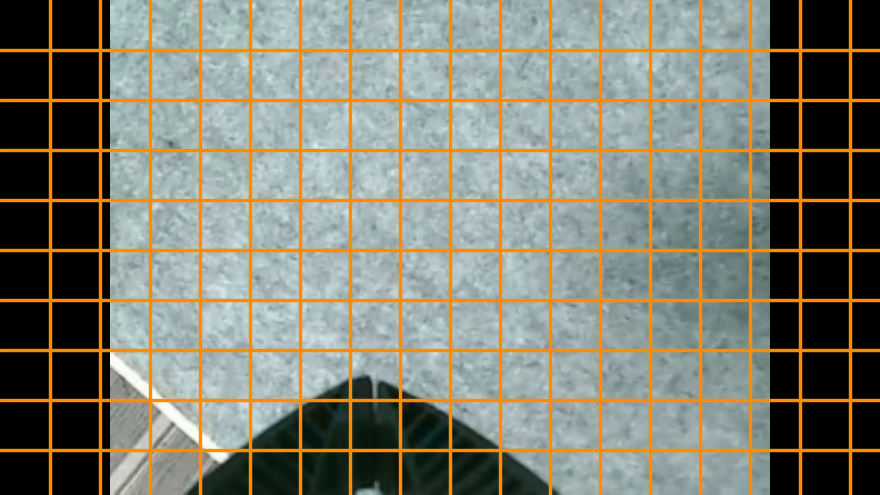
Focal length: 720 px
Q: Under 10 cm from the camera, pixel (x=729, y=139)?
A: No.
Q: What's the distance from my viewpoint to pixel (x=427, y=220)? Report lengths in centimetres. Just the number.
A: 24.6
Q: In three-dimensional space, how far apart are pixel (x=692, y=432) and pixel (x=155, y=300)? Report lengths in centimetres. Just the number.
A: 19.5
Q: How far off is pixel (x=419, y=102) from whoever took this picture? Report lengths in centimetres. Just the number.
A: 24.2
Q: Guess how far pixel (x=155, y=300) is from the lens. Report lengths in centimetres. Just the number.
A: 26.2
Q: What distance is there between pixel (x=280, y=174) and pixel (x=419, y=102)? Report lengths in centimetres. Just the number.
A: 5.5
